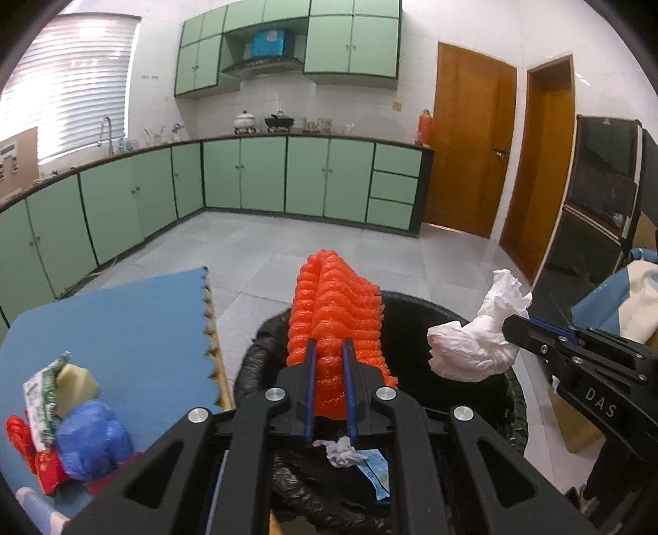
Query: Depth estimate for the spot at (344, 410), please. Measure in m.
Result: 0.11 m.
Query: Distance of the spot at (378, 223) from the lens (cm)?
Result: The spot at (378, 223) sits about 197 cm away.
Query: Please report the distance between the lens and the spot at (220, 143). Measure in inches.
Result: About 74 in.
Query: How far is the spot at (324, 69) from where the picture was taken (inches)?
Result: It's about 58 in away.
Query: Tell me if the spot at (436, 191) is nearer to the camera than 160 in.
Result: Yes.
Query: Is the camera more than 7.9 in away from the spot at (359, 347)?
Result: No.
